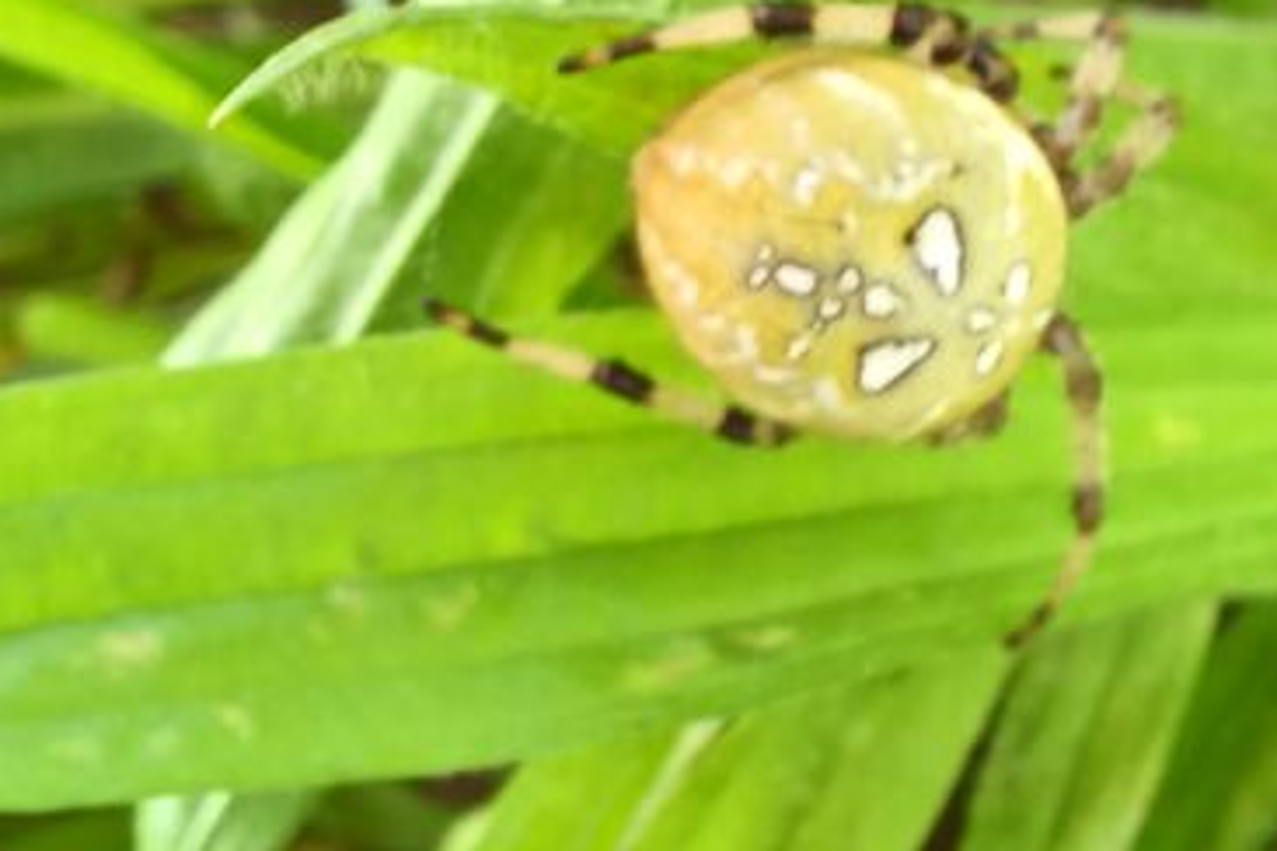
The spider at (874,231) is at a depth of 115 mm.
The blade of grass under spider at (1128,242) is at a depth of 126 mm.
